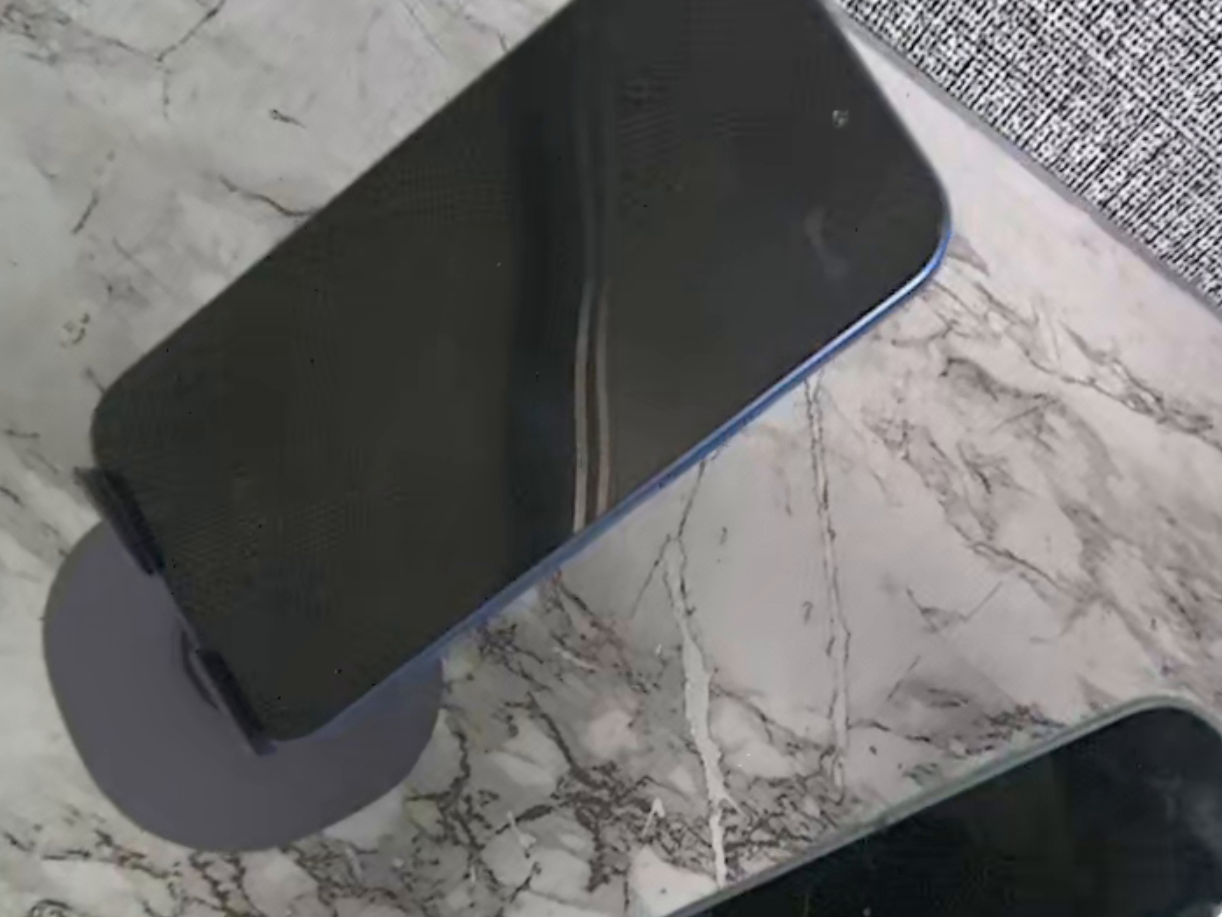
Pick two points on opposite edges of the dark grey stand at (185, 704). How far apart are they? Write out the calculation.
Actual span ≈ 7.8 cm
Opposite edges: (46, 647), (393, 790)
Span in the image = √((393 - 46)² + (790 - 647)²) = 375 px
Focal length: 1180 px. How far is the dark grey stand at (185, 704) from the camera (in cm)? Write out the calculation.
Depth = focal length × actual span / span in the image = 1180 × 7.8 / 375 = 24.5 cm
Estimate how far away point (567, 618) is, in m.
0.311
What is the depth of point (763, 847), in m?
0.317
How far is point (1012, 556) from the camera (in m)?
0.402
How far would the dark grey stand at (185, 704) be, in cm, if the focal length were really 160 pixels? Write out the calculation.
Depth = focal length × actual span / span in the image = 160 × 7.8 / 375 = 3.3 cm
